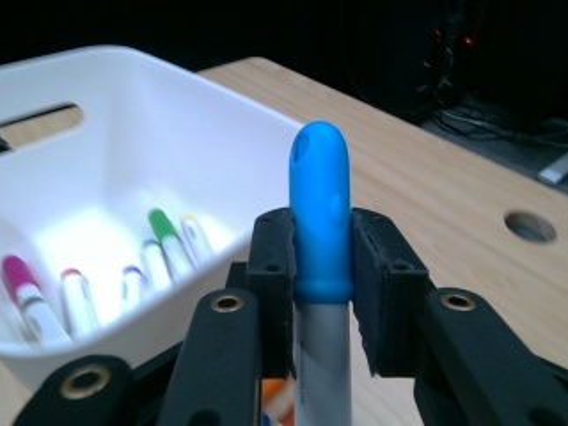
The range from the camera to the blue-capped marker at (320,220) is 101mm.
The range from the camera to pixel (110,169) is 375mm.
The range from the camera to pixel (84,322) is 282mm.
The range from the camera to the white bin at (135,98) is 342mm.
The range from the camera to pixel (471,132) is 1869mm.
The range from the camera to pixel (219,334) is 61mm.
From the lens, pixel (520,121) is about 1954mm away.
